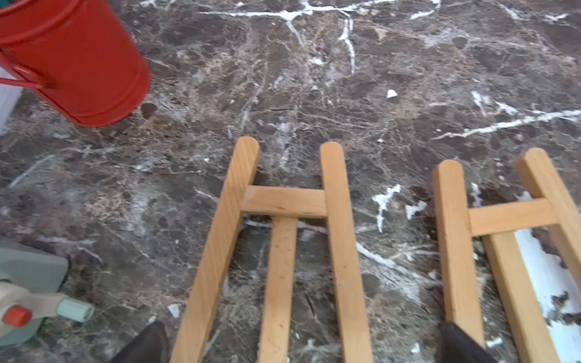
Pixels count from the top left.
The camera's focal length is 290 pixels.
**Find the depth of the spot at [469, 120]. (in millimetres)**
It's about 269 millimetres away.

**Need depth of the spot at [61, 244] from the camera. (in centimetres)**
Depth: 24.3 centimetres.

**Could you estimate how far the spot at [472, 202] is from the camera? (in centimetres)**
Looks like 24.4 centimetres.

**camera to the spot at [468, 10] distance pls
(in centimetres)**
Roughly 31.5 centimetres.

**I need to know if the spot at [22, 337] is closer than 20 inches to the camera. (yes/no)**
yes

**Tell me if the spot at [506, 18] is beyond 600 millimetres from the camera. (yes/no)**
no

